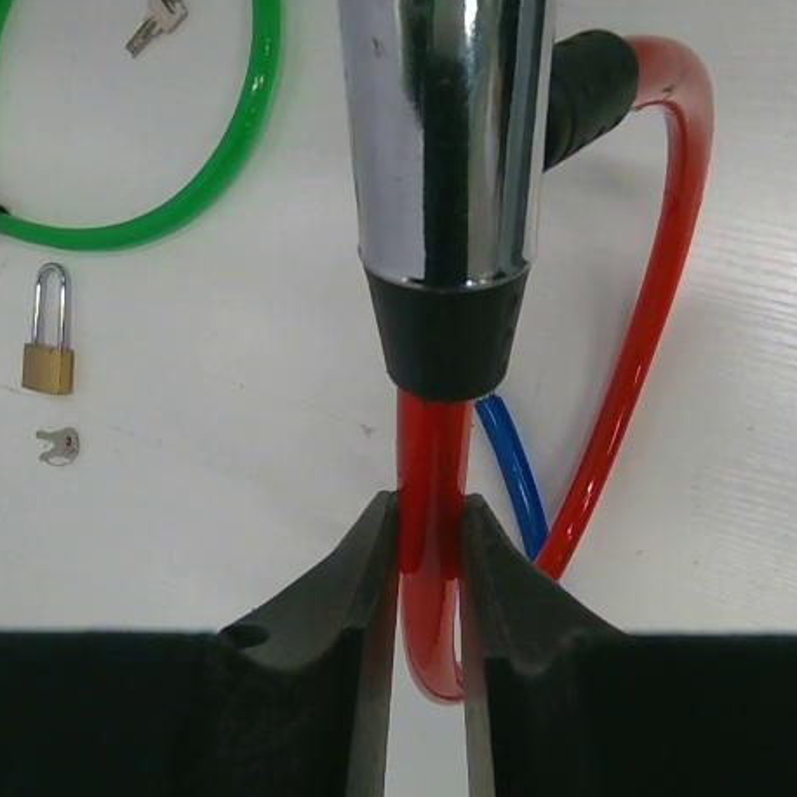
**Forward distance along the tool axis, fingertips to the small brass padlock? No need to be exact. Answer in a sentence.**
The remaining forward travel before the fingers are even with the small brass padlock is 19 cm.

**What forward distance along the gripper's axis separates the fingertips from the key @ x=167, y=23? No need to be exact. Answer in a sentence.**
To be level with the key @ x=167, y=23, the gripper must still advance 28 cm.

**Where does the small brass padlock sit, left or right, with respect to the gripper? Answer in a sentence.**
With respect to the fingers, the small brass padlock is located on the left.

